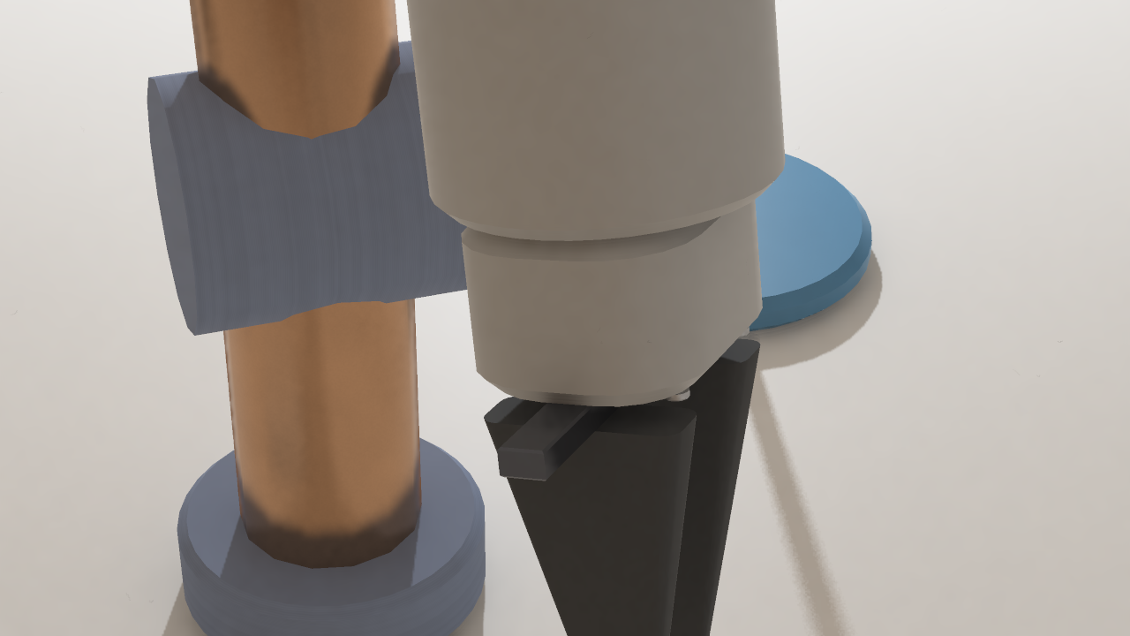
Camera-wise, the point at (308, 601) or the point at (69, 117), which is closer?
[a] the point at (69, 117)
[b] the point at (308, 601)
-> b
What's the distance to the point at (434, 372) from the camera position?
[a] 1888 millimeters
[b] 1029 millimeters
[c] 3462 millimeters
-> b
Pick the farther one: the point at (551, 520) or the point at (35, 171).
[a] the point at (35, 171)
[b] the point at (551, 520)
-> a
